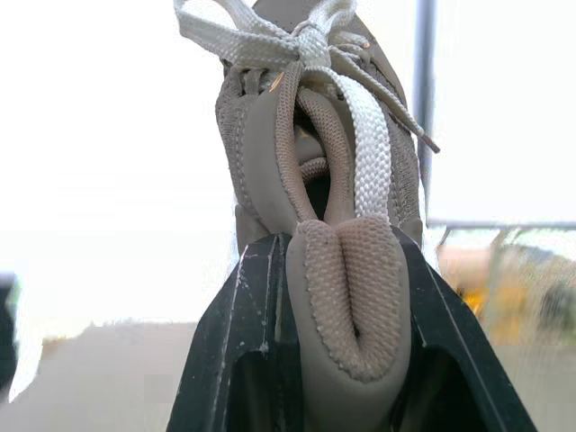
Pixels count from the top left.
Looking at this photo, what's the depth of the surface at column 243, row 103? 10.2 centimeters
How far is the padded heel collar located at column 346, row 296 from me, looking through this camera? 6.4 centimeters
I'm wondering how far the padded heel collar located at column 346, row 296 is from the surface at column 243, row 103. 6.5 centimeters
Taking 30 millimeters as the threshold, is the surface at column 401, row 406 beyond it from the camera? yep
